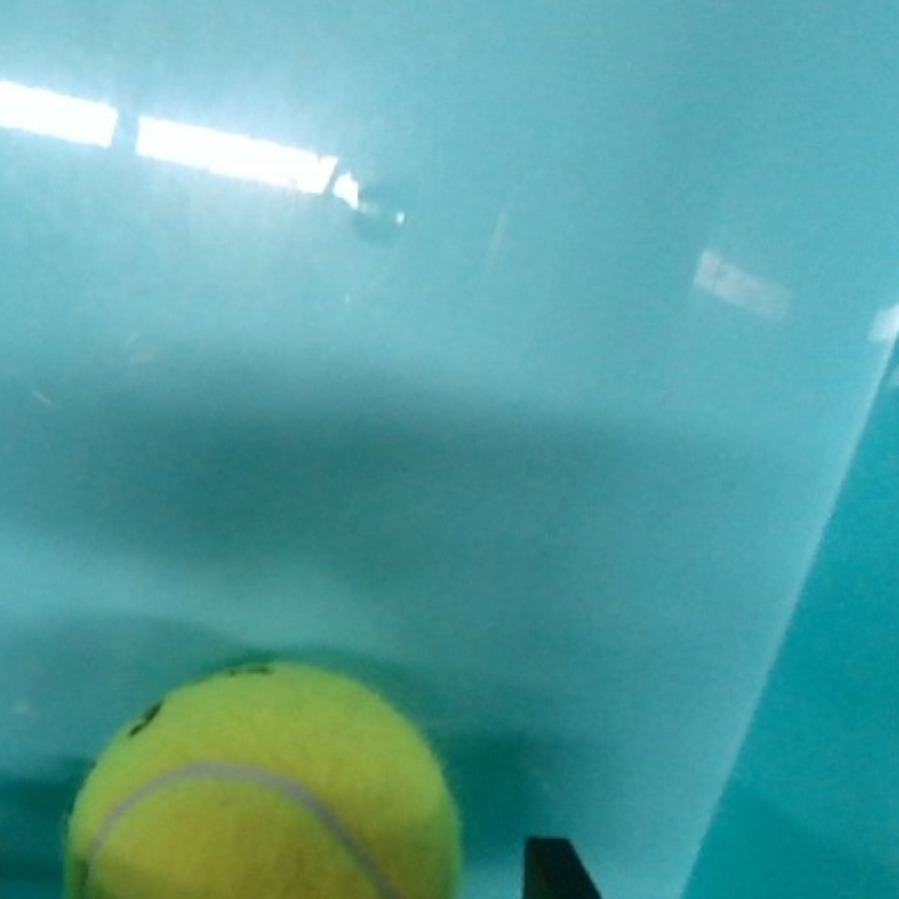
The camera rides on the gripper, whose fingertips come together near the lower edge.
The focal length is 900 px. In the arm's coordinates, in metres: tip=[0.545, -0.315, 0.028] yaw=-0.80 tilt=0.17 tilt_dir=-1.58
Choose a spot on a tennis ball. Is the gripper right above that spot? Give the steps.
Tennis ball: pixel (265, 865)
Where the gripper would land: (267, 858)
Gap right in the image ≈ -0.002 m
Gap up in the image ≈ 0.010 m
Image right, in the arm's axes = (cos(yaw), sin(yaw)) = (cos(-0.80), sin(-0.80)) = (0.697, -0.717)
Image up, in the arm's axes = (-sin(yaw), cos(yaw)) = (0.717, 0.697)
Move = gap right × image right + gap up × image up = -0.002 × (0.697, -0.717) + 0.010 × (0.717, 0.697) = (0.006, 0.008) m
New position = tip + move = (0.545, -0.315) + (0.006, 0.008) = (0.551, -0.307) m
Length of the move = √(0.006² + 0.008²) = 0.010 m
Lined up (within 0.02 m)? 0.010 < 0.02, so yes
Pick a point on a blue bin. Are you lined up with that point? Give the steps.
Blue bin: pixel (275, 321)
Where the gripper would land: (267, 858)
Gap right in the image ≈ 0.006 m
Gap up in the image ≈ 0.095 m
Image right, in the arm's axes = (cos(yaw), sin(yaw)) = (cos(-0.80), sin(-0.80)) = (0.697, -0.717)
Image up, in the arm's axes = (-sin(yaw), cos(yaw)) = (0.717, 0.697)
Move = gap right × image right + gap up × image up = 0.006 × (0.697, -0.717) + 0.095 × (0.717, 0.697) = (0.072, 0.062) m
New position = tip + move = (0.545, -0.315) + (0.072, 0.062) = (0.617, -0.253) m
Length of the move = √(0.072² + 0.062²) = 0.095 m
Lined up (within 0.02 m)? 0.095 ≥ 0.02, so no
